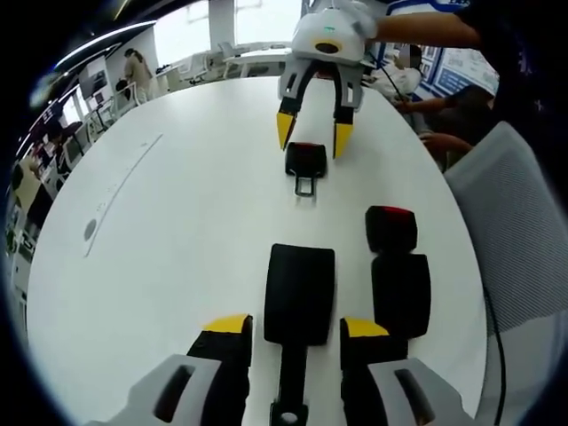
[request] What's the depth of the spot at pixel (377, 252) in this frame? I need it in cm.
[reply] approx. 17.3 centimeters
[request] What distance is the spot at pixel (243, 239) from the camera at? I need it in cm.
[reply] approx. 18.1 centimeters
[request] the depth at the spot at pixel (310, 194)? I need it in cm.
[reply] approx. 20.9 centimeters
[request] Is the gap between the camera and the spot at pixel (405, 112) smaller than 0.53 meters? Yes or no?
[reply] no
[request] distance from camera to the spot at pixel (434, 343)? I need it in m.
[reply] approx. 0.124 meters
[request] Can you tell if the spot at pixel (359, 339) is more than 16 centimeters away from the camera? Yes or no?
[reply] no
